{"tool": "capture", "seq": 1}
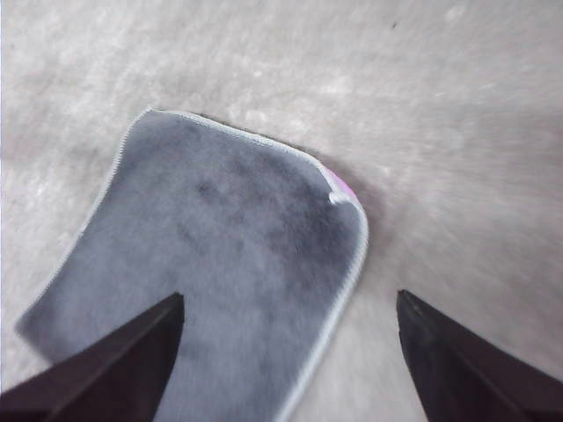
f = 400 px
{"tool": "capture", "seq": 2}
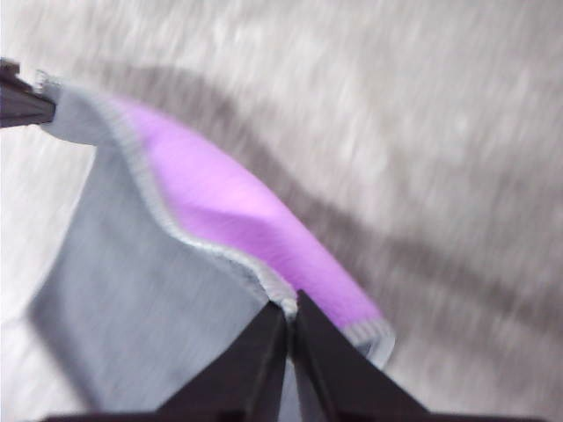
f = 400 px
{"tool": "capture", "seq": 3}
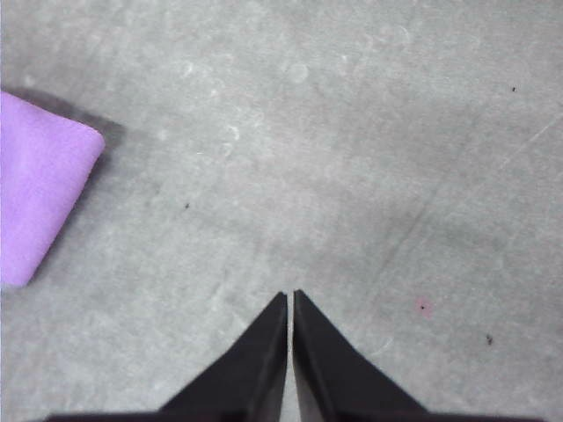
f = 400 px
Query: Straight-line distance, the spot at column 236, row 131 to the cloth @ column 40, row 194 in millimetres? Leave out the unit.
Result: 126
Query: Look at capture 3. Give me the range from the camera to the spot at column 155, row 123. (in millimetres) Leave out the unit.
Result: 280
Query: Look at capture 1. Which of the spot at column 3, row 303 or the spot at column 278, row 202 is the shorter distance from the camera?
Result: spot at column 278, row 202
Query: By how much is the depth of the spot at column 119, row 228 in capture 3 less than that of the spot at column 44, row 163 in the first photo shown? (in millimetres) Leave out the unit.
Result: 169
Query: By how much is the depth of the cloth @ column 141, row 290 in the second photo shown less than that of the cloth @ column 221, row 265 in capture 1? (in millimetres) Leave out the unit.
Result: 45
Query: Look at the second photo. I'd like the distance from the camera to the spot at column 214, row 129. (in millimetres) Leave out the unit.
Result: 206
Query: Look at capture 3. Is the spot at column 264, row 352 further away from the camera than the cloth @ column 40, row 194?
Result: no
